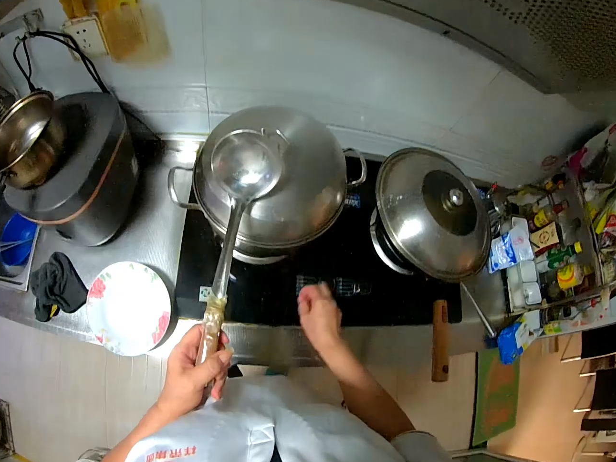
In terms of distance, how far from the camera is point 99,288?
521mm

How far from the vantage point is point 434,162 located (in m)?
0.64

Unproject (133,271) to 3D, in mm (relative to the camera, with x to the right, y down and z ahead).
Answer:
(-375, 86, 550)

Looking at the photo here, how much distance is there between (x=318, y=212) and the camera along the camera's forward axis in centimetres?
48.2

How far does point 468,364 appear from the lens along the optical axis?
136.3 cm

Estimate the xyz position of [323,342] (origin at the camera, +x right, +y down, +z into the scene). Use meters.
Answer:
(0.030, 0.190, 0.476)

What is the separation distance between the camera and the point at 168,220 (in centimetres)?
64.1

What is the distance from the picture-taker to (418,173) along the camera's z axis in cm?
60.8

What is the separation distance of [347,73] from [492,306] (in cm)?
81.8

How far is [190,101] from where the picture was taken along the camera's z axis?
23.29 inches

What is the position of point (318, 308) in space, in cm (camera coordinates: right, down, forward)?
(2.1, 13.7, 51.1)

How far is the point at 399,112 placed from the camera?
2.293 feet

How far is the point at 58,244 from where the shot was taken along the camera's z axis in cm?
53.7

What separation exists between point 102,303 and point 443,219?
2.461ft

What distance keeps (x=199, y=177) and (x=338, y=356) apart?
0.38m
